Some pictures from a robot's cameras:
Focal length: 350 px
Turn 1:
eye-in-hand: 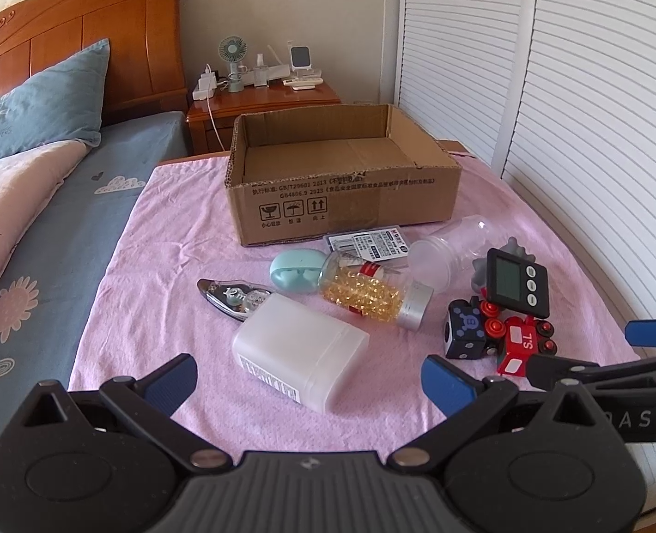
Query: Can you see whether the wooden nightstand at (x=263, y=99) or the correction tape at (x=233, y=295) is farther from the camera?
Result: The wooden nightstand
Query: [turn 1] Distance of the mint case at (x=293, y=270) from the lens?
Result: 31.3 centimetres
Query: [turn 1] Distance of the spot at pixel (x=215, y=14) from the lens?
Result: 98.0 centimetres
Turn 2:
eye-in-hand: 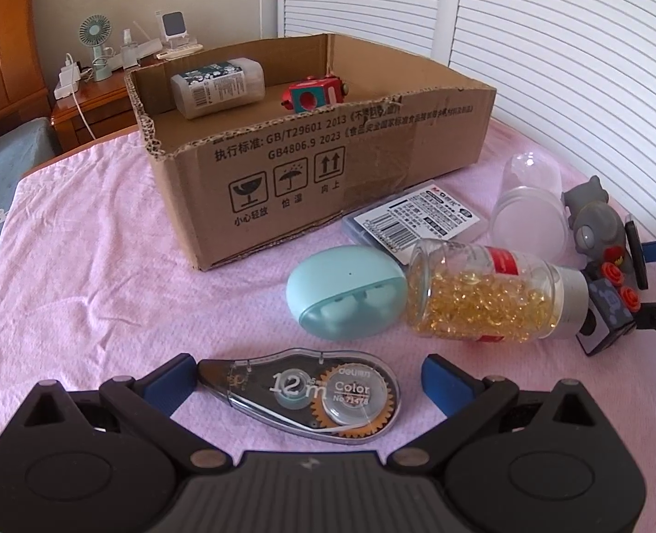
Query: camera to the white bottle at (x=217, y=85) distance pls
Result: 27.7 centimetres
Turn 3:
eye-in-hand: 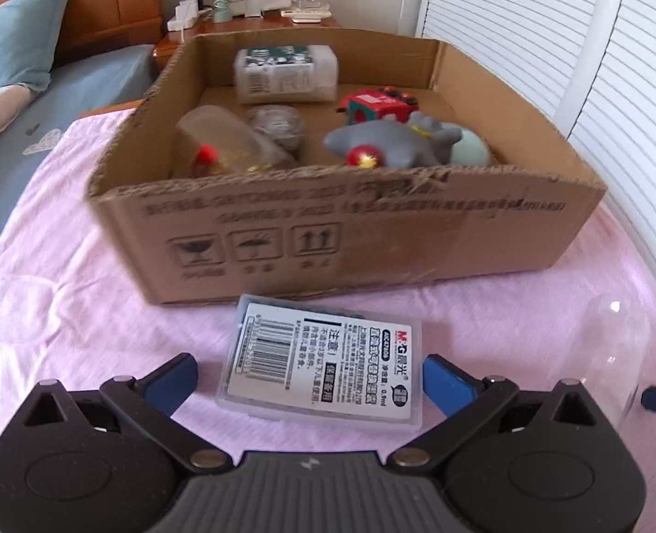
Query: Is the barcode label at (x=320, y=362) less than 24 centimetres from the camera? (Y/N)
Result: Y
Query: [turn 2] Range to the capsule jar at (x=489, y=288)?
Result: 13.5 centimetres
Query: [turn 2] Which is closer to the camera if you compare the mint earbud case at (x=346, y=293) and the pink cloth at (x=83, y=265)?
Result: The mint earbud case
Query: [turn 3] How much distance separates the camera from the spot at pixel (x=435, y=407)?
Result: 14.1 centimetres
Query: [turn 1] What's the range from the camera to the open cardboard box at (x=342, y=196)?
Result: 34.4 centimetres
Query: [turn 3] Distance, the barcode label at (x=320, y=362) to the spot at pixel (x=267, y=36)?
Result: 28.8 centimetres
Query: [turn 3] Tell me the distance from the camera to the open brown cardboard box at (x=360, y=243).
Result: 14.5 centimetres
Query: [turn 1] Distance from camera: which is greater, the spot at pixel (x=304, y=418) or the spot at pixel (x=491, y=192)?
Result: The spot at pixel (x=491, y=192)
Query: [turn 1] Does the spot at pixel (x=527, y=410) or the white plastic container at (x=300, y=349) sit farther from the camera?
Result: The white plastic container at (x=300, y=349)
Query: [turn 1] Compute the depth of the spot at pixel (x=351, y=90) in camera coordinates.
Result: 132.9 centimetres
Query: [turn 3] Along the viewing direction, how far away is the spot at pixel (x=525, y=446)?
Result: 5.7 centimetres
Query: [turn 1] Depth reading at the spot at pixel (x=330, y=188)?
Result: 33.5 centimetres
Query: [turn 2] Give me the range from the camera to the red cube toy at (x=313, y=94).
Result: 26.8 centimetres
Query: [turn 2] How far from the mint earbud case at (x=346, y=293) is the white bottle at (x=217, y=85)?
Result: 24.5 centimetres
